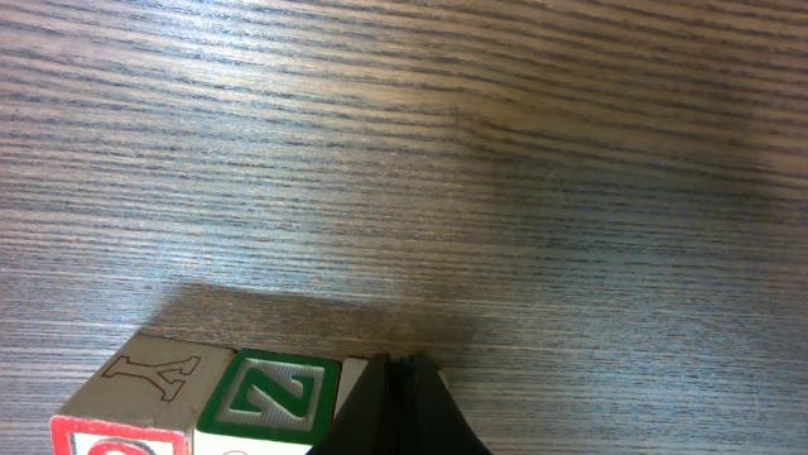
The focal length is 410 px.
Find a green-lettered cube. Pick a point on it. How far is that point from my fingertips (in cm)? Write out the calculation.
Where the fingertips would meet: pixel (401, 373), depth ~ 9.5 cm
Green-lettered cube: pixel (268, 412), depth ~ 9.7 cm
Forward = object depth - fingertip depth = 9.7 - 9.5 = 0.2 cm
Right of the fingertips ~ -3.2 cm
Down from the fingertips ~ 1.0 cm
Straight-line distance = sqrt(forward**2 + right**2 + down**2) = sqrt(0.2**2 + (-3.2)**2 + 1.0**2) = 3.4 cm
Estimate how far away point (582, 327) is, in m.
0.12
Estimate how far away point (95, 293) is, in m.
0.11
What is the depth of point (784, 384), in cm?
12.7
